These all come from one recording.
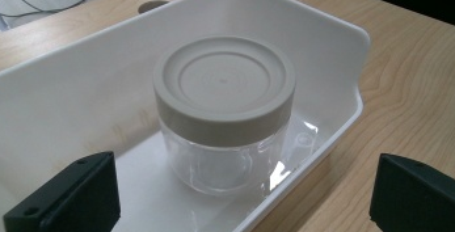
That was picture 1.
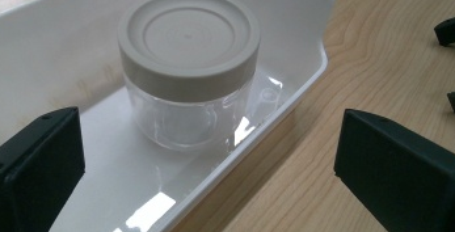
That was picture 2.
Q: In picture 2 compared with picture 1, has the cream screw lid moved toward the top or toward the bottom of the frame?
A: toward the top
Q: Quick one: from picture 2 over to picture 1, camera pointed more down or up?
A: up
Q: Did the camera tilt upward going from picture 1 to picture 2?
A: no
